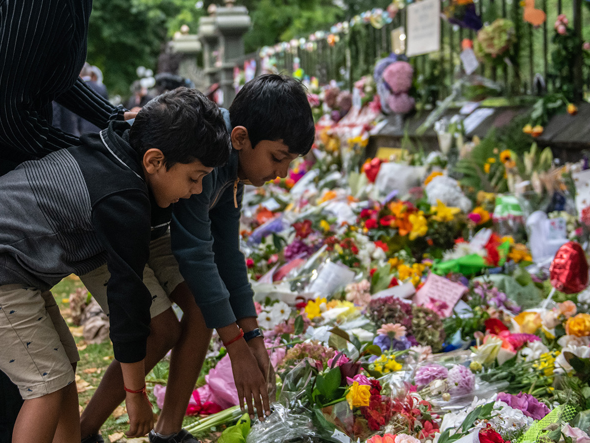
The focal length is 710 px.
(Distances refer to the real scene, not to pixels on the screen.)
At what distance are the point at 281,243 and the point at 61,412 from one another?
2.53 m

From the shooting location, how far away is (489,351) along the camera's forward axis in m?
2.44

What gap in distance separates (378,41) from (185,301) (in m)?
5.50

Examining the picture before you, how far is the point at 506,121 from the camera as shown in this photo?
4.67 meters

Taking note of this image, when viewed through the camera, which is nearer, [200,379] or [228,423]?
[228,423]

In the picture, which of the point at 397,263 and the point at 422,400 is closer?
the point at 422,400

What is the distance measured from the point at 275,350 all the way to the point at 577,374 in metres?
0.98

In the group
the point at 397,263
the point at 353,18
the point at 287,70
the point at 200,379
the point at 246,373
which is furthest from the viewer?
the point at 287,70

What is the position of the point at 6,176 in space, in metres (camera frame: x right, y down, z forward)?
(-0.74, -0.12, 1.77)

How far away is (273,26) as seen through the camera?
20.3 m

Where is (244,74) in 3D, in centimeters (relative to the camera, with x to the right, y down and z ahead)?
(-73, -212, 1019)

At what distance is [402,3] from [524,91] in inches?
75.7

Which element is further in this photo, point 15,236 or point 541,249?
point 541,249

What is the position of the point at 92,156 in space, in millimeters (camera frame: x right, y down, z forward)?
(-509, -164, 1758)

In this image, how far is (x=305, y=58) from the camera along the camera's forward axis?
972 cm

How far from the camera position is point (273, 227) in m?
4.51

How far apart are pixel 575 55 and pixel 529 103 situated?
1.37 feet

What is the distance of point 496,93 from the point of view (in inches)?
204

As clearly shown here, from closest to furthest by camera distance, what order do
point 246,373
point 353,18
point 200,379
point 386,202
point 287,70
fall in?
1. point 246,373
2. point 200,379
3. point 386,202
4. point 353,18
5. point 287,70

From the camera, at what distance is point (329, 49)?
8597 mm

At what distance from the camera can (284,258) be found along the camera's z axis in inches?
160

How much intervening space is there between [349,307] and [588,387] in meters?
1.06

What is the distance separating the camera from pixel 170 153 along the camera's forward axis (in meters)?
1.73
